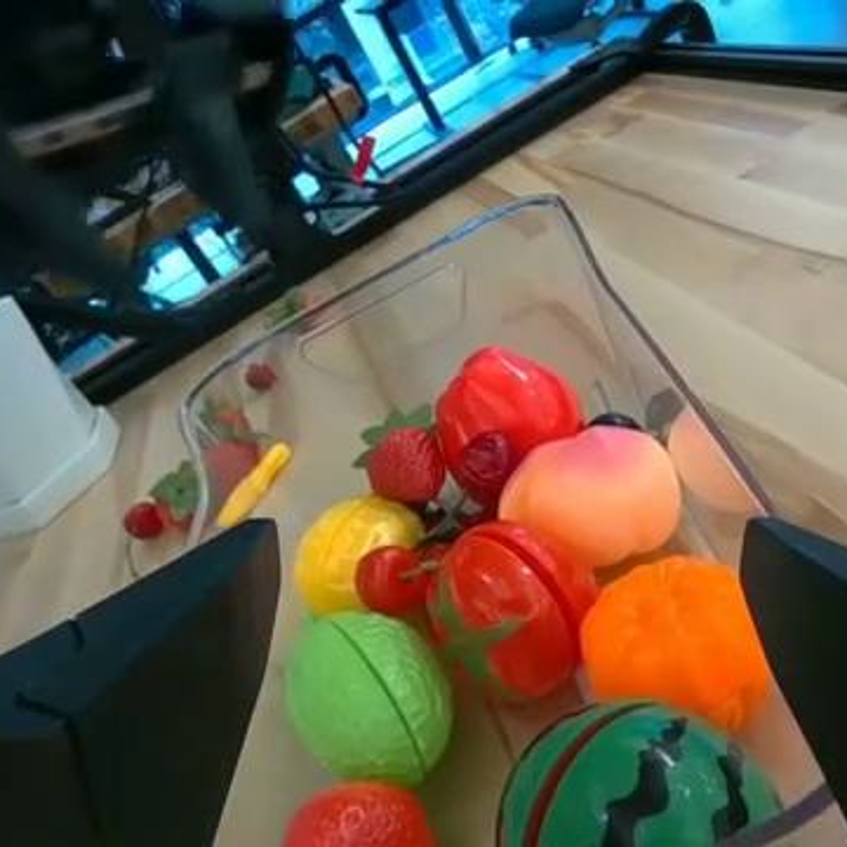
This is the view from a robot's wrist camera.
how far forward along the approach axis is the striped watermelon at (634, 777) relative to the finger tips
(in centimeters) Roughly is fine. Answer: 2 centimeters or so.
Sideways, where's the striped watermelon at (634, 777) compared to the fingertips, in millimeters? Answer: Close to 24 millimeters right.
